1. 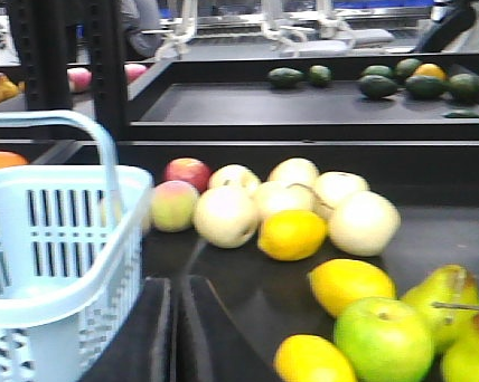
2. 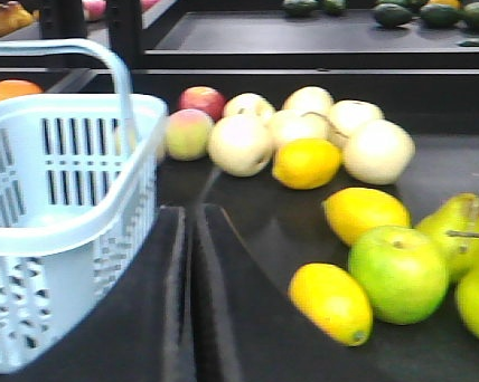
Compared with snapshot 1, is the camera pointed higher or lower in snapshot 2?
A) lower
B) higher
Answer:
A)
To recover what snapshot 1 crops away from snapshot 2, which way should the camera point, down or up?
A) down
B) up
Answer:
A)
